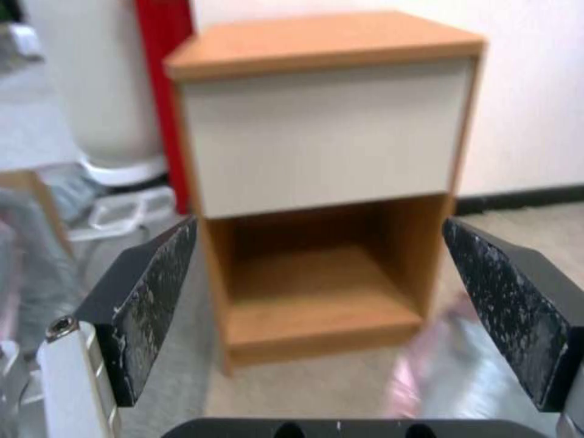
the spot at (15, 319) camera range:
575 mm
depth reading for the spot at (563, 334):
69 mm
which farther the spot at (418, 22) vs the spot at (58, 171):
the spot at (58, 171)
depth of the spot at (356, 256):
692 mm
